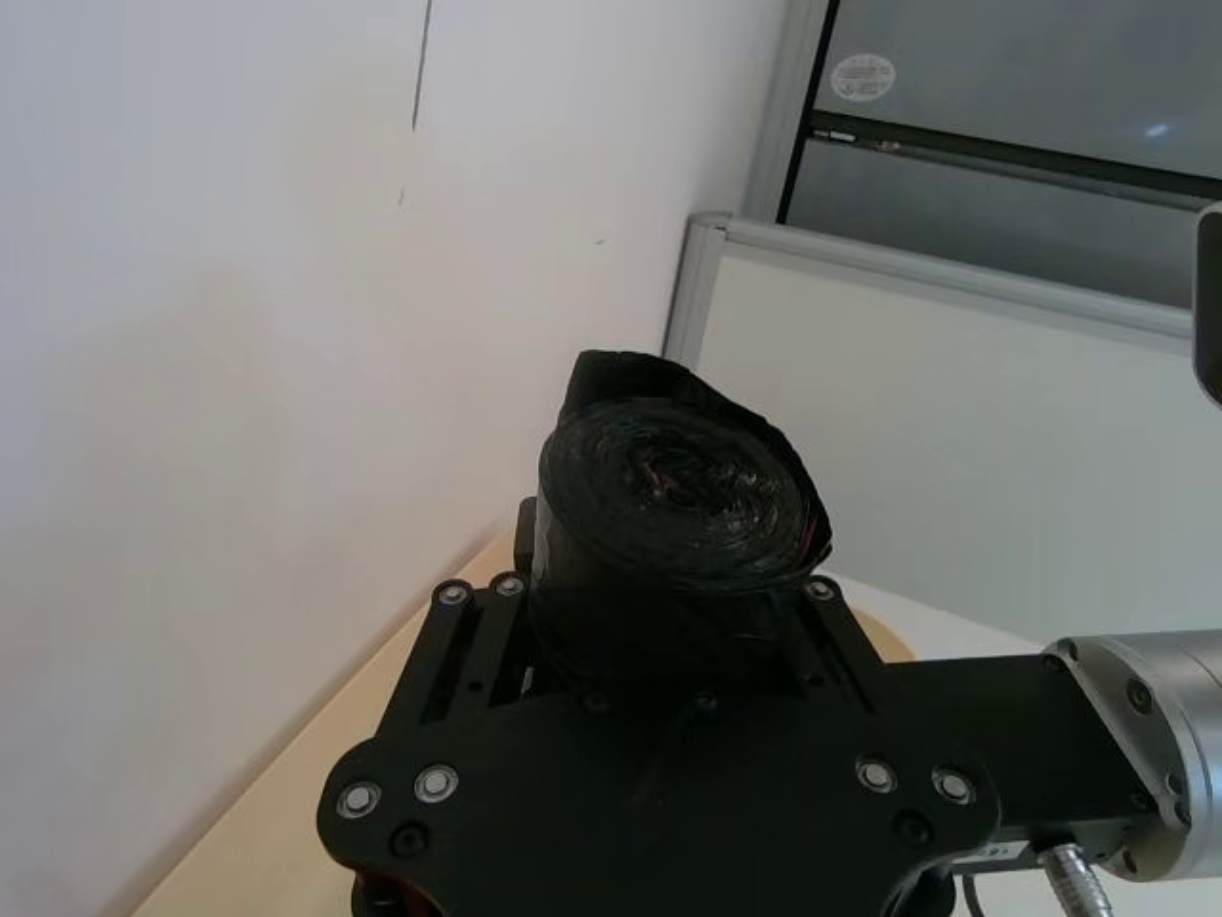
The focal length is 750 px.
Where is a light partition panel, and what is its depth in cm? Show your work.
Location: (955, 459)
Opposite edges: (920, 600), (986, 270)
Apparent size = √((986 - 920)² + (600 - 270)²) = 337 px
Physical size ≈ 33.7 cm
Depth = focal length · physical size / apparent size = 750 · 33.7 / 337 = 75.0 cm
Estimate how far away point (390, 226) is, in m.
0.260
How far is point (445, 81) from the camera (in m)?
0.261
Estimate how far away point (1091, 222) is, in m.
0.982
